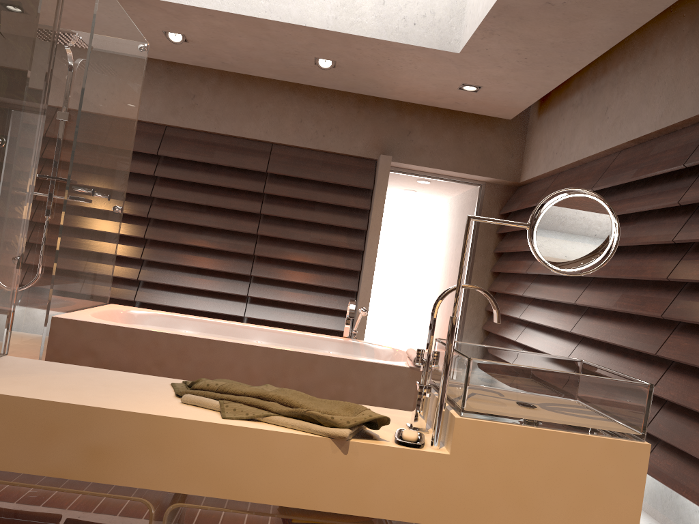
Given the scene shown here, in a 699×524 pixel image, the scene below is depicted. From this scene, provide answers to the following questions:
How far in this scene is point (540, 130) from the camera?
5.36m

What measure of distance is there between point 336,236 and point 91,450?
441 centimetres

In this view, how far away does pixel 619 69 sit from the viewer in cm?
402

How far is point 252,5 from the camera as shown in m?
3.98

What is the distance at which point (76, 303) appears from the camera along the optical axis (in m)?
3.35

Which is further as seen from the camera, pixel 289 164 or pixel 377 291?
pixel 377 291

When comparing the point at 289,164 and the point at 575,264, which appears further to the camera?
the point at 289,164

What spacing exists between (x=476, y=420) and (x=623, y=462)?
331 mm

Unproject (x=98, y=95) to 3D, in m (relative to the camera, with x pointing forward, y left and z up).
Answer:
(3.21, 1.33, 0.89)

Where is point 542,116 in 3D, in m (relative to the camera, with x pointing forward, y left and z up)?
(5.36, -1.71, 1.29)

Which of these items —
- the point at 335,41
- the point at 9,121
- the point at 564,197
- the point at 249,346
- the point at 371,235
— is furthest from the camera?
the point at 371,235

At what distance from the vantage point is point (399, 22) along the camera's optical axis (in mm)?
4042

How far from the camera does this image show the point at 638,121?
12.0ft

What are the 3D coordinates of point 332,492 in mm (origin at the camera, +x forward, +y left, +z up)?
(1242, 34, -474)

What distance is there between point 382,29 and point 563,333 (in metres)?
2.44

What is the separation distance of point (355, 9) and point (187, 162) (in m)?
2.26

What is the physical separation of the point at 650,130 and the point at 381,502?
3.08m

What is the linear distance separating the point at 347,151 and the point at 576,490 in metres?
4.60

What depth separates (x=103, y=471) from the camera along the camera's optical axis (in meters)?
1.21

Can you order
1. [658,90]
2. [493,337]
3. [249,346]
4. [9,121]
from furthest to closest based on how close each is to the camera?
[493,337] > [658,90] > [249,346] > [9,121]

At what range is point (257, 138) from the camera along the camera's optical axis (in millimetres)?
5539

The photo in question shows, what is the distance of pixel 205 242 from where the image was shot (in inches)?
215

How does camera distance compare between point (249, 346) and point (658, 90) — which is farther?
point (658, 90)
